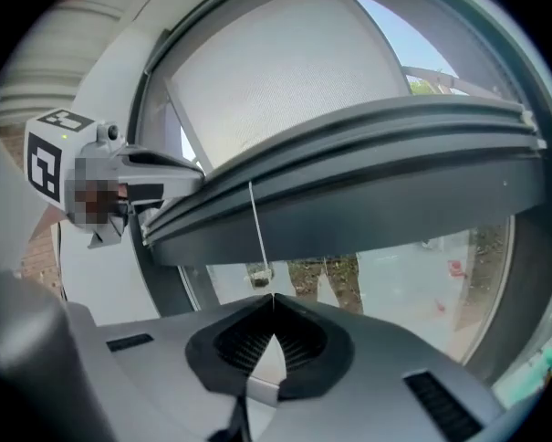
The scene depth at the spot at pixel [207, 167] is 21.8 in.
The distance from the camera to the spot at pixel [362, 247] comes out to 4.5 in.
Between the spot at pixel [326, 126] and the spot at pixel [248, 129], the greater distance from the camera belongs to the spot at pixel [248, 129].
